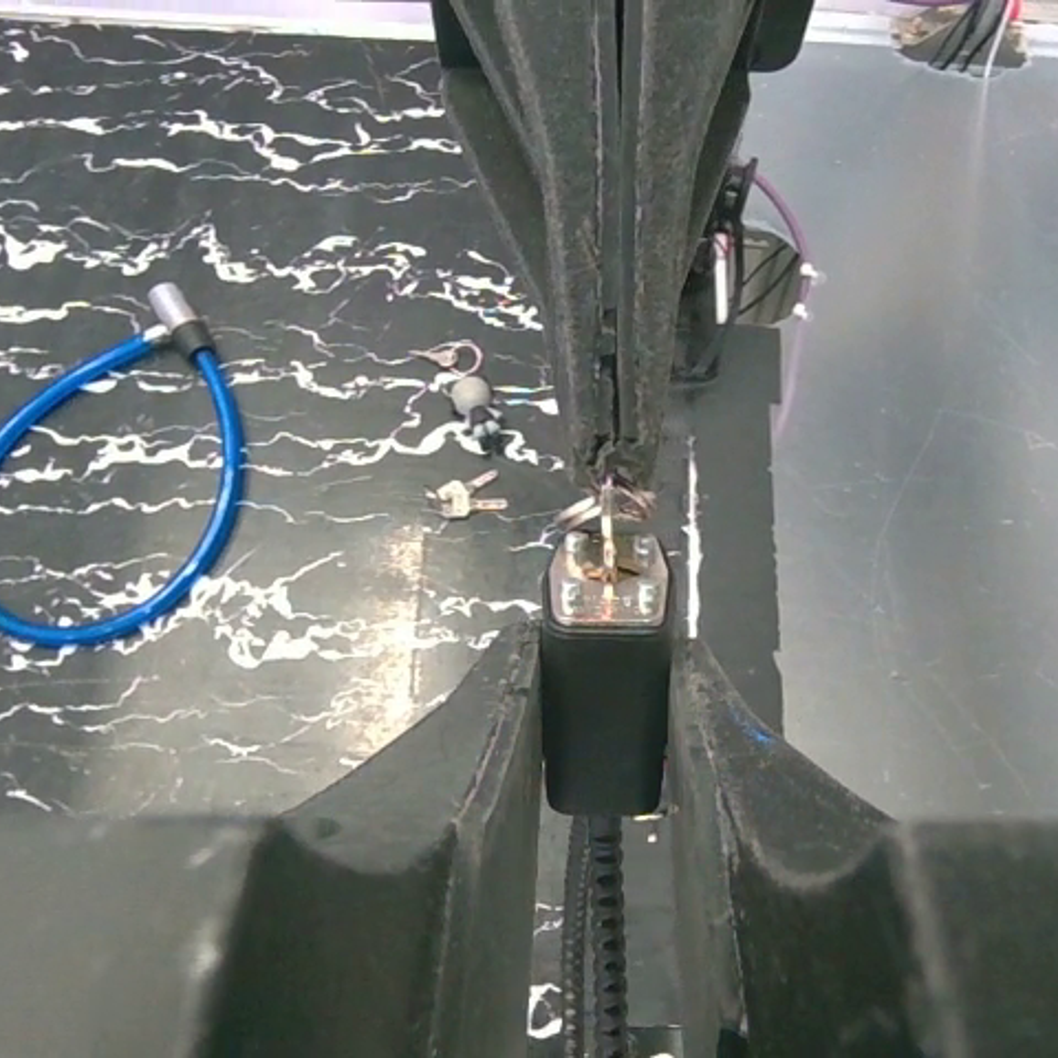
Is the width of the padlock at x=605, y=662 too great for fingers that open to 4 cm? no
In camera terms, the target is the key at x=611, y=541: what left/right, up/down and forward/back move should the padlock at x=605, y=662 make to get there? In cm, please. 0.1 to the right, then 1.6 up, then 0.7 forward
